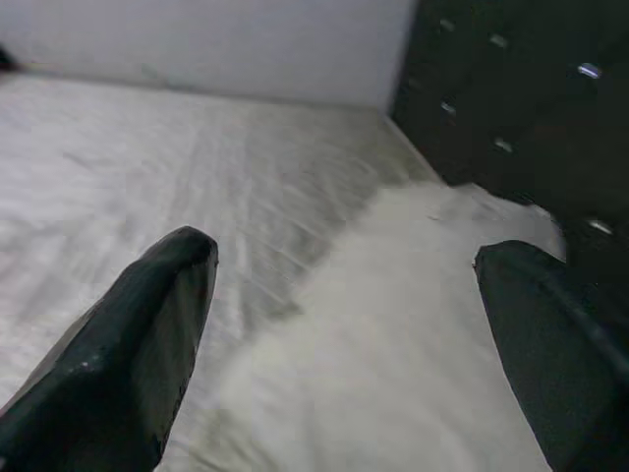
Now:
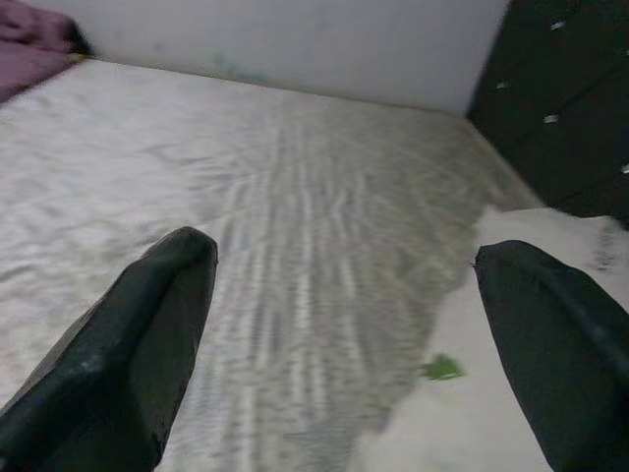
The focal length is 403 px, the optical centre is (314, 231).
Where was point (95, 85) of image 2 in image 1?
[17, 97]
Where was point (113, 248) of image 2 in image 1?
[14, 242]
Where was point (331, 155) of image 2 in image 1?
[249, 152]
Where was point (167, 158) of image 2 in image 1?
[84, 161]
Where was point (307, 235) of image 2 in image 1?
[213, 222]
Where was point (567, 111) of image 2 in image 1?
[457, 100]
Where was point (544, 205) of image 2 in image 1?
[446, 184]
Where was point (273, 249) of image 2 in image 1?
hidden
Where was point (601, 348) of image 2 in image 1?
on the gripper
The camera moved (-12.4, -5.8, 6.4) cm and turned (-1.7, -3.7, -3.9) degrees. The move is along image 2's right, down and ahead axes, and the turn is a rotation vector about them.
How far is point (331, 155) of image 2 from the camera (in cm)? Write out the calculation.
Same point in image 1: (249, 152)
Lens distortion: small
Without the rotation = (249, 152) rotated by (1.7, 3.7, 3.9) degrees = (281, 137)
Shift in x = 281 − 331 = -50 px
Pixels from centre = 281 − 314 = -33 px
Depth = (focal length × move right − pixels from centre × move ahead) ÷ shift = (403 × (-12.4) − (-33) × 6.4) ÷ (-50) = (-4997.2 − (-211.2)) ÷ (-50) = -4786 ÷ (-50) = 95.7 cm
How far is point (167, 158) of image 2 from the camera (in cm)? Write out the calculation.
Same point in image 1: (84, 161)
Lens distortion: small
Without the rotation = (84, 161) rotated by (1.7, 3.7, 3.9) degrees = (122, 137)
Shift in x = 122 − 167 = -45 px
Pixels from centre = 122 − 314 = -192 px
Depth = (focal length × move right − pixels from centre × move ahead) ÷ shift = (403 × (-12.4) − (-192) × 6.4) ÷ (-45) = (-4997.2 − (-1228.8)) ÷ (-45) = -3768.4 ÷ (-45) = 83.7 cm
